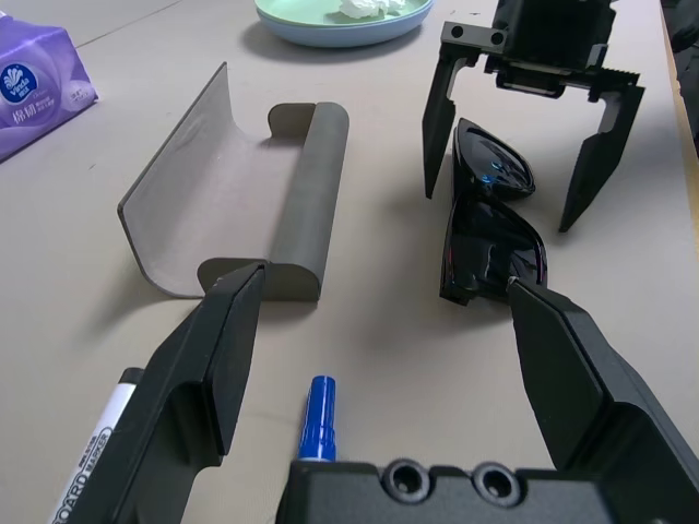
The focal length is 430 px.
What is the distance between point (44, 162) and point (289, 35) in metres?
0.25

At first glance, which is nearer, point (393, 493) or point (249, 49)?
point (393, 493)

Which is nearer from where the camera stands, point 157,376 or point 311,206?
point 157,376

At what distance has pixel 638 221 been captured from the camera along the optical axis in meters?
0.24

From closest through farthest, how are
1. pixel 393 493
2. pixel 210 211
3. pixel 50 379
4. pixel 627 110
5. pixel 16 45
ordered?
pixel 393 493 < pixel 50 379 < pixel 627 110 < pixel 210 211 < pixel 16 45

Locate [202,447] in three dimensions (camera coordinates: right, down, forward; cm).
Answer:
(-2.9, 3.6, 8.5)

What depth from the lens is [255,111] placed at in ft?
1.16

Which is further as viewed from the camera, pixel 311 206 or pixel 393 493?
pixel 311 206

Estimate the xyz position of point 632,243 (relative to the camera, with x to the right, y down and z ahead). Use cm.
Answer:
(15.3, -1.2, 22.9)

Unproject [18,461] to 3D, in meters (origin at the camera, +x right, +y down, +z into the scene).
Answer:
(-0.127, 0.075, 0.164)

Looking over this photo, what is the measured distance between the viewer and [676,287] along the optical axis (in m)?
0.21

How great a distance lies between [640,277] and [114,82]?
1.503 ft

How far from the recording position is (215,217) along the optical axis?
259 millimetres

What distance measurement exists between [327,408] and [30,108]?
33.1 centimetres

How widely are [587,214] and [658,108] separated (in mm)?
154

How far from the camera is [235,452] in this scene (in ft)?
0.54

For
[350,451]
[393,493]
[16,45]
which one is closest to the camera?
[393,493]

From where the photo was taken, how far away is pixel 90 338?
20.3cm

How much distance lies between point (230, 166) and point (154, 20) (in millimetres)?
392

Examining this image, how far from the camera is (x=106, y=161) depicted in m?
0.31

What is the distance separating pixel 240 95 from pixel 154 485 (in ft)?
1.20

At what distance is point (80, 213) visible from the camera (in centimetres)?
27.1

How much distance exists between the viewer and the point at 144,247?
20.4cm
